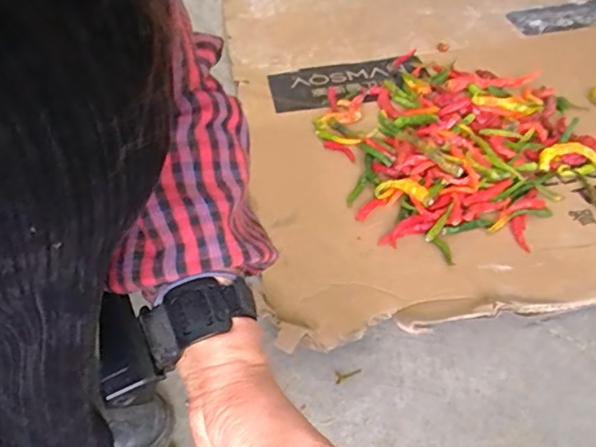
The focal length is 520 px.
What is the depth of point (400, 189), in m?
0.60
